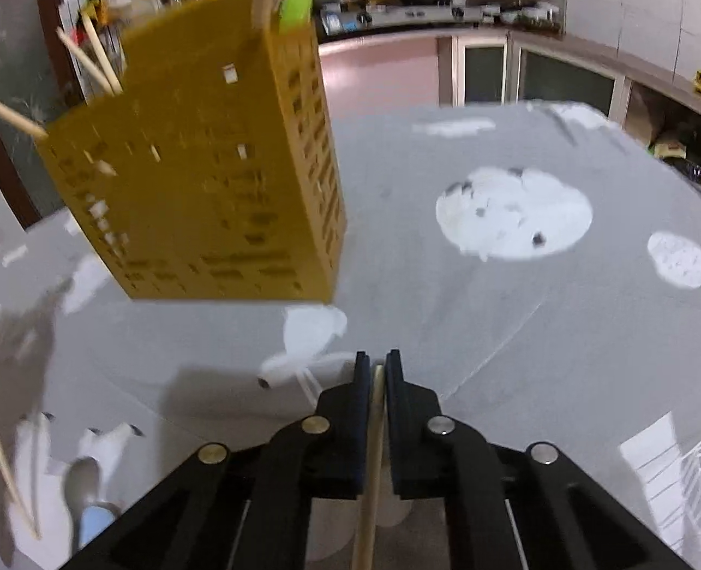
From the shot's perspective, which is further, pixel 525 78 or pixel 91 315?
pixel 525 78

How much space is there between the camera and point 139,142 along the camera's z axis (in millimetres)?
113

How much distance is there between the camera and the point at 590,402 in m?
0.111

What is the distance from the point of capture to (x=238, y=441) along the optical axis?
12.8 cm

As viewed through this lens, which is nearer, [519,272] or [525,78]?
[519,272]

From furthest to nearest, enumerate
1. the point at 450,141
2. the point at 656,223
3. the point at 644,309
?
the point at 450,141 > the point at 656,223 > the point at 644,309

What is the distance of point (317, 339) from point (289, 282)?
32 millimetres

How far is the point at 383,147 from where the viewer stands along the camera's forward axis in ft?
0.889

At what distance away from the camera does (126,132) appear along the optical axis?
0.358ft

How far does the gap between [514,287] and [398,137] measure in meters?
0.186

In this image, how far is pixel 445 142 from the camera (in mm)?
264

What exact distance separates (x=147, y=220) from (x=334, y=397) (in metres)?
0.127

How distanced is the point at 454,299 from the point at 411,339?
0.102ft

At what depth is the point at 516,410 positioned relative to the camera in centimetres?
11.8

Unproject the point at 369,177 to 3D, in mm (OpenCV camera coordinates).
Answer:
(14, -80, 241)

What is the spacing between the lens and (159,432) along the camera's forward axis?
0.439ft

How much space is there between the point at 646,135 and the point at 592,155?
1.079m

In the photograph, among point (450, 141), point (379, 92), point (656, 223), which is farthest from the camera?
point (379, 92)

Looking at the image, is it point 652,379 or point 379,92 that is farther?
point 379,92

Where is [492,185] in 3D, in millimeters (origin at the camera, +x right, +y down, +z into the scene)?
(100, -70, 215)

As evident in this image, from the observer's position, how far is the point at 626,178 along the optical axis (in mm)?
206

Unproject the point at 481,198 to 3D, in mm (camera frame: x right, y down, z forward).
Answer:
(87, -58, 208)

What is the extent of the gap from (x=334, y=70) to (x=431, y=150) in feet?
2.895
